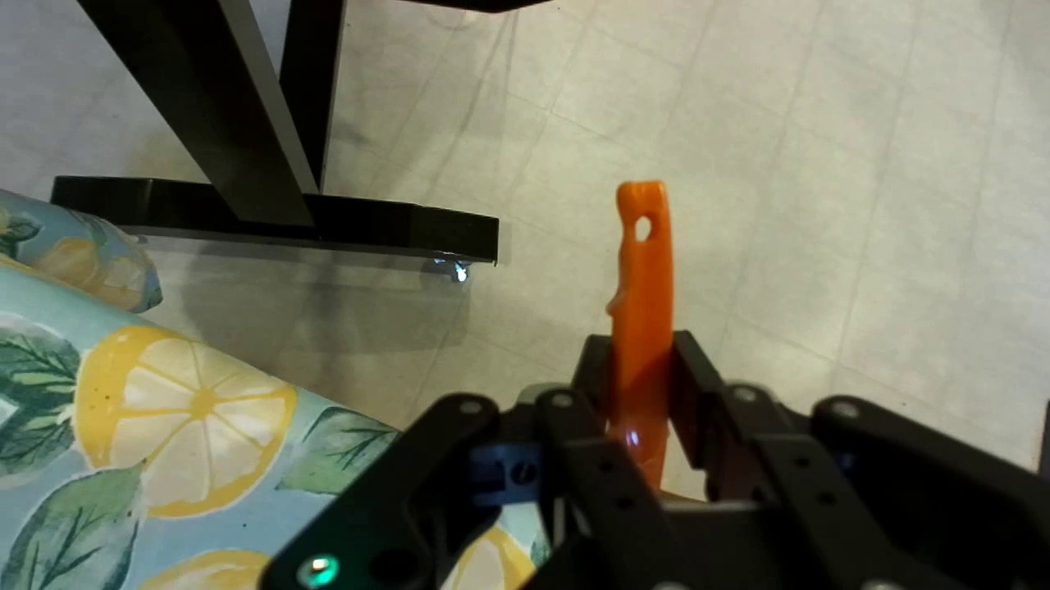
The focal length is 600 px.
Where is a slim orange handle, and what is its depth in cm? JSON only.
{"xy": [644, 302], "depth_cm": 15.7}
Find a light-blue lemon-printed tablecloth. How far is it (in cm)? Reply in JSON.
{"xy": [197, 410], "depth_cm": 21.8}
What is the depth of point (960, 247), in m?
1.252
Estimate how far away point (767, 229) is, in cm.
117.9
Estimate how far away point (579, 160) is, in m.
1.155
